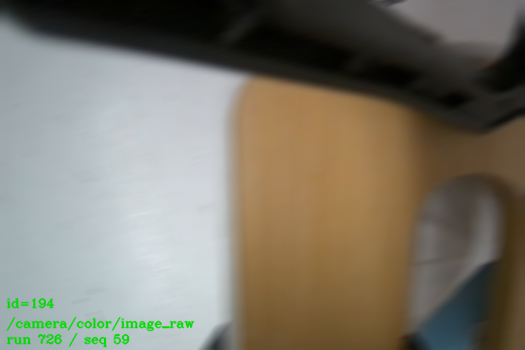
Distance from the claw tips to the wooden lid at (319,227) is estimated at 4 centimetres.
